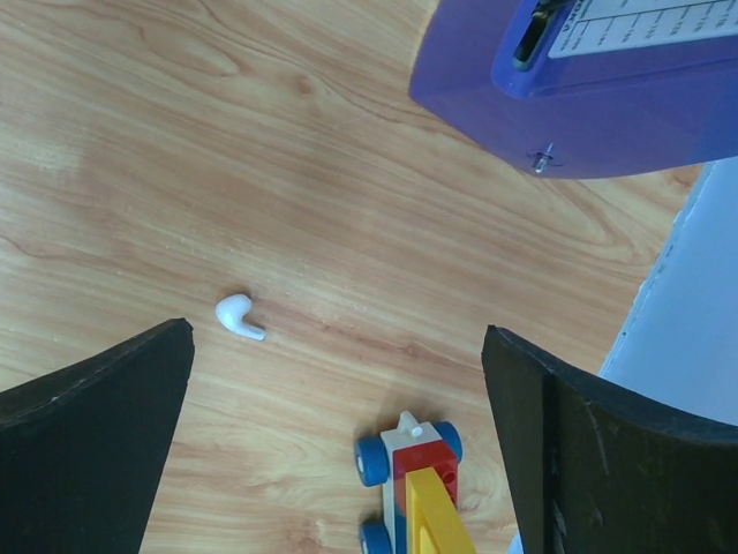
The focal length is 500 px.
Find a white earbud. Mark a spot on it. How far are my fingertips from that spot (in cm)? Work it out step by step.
Where the fingertips would meet: pixel (335, 334), depth ≈ 14.9 cm
White earbud: pixel (238, 315), depth ≈ 25.0 cm
Ahead = object depth − fingertip depth = 25.0 − 14.9 = 10.1 cm
Right of the fingertips ≈ -5.3 cm
Down from the fingertips ≈ 0.3 cm
Total distance = √(ahead² + right² + down²) = √(10.1² + (-5.3)² + 0.3²) = 11.4 cm
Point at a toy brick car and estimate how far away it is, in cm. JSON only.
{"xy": [411, 472], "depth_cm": 26.2}
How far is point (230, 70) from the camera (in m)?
0.230
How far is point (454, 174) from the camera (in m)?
0.276
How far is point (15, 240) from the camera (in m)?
0.223
